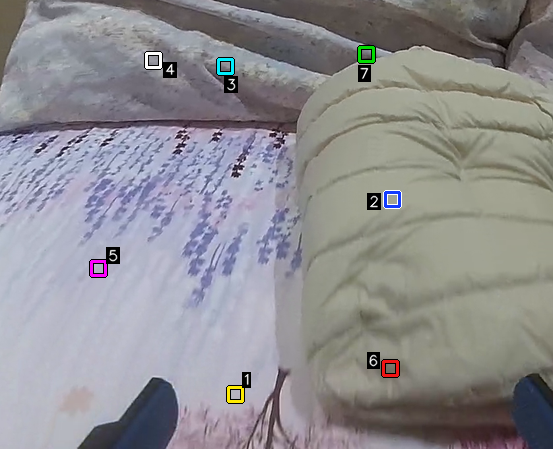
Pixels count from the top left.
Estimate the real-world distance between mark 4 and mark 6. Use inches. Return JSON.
{"result_in": 14.5}

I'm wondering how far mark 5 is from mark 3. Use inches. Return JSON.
{"result_in": 9.1}

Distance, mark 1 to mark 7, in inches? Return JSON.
{"result_in": 13.0}

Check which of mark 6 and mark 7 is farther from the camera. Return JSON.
{"result": "mark 7"}

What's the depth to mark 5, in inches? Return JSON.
{"result_in": 11.0}

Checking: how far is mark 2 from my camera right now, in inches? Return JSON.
{"result_in": 8.7}

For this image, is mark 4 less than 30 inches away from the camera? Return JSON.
{"result": true}

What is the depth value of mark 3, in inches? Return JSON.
{"result_in": 15.3}

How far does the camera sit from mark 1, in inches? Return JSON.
{"result_in": 8.6}

